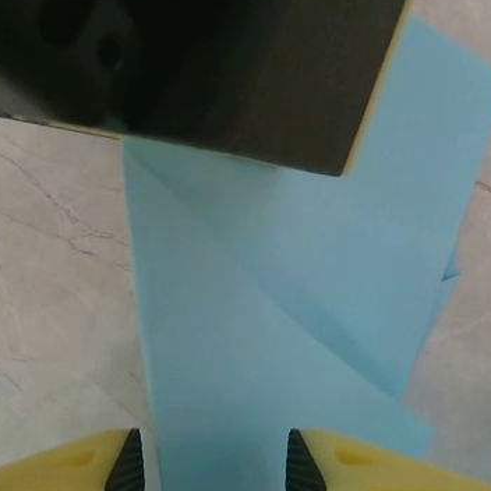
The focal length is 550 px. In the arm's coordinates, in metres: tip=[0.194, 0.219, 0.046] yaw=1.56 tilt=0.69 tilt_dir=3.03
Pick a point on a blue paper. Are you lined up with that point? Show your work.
Blue paper: pixel (350, 251)
Spot straight below the gripper: (202, 434)
Gap right in the picture ≈ 0.039 m
Gap up in the picture ≈ 0.044 m
Picture right, in the arm's axes = (cos(yaw), sin(yaw)) = (cos(1.56), sin(1.56)) = (0.011, 1.000)
Picture up, in the arm's axes = (-sin(yaw), cos(yaw)) = (-1.000, 0.011)
Move = gap right · picture right + gap up · picture up = 0.039 · (0.011, 1.000) + 0.044 · (-1.000, 0.011) = (-0.044, 0.039) m
New position = tip + move = (0.194, 0.219) + (-0.044, 0.039) = (0.150, 0.258) m
Length of the move = √((-0.044)² + 0.039²) = 0.059 m
Lined up (within 0.02 m)? 0.059 ≥ 0.02, so no
